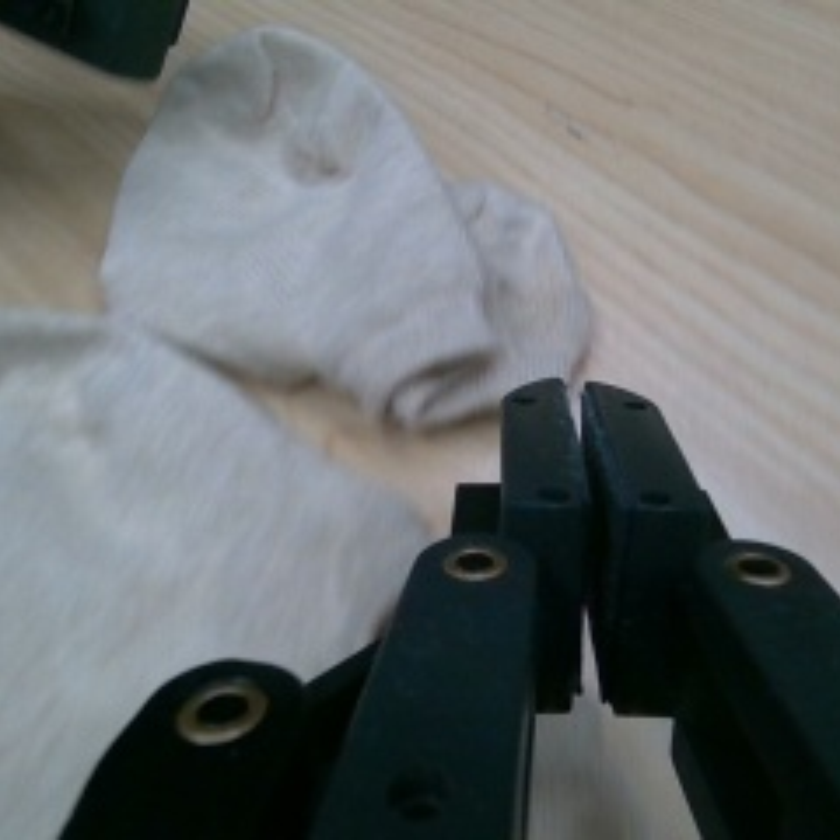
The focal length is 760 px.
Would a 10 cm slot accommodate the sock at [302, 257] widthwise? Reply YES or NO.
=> YES
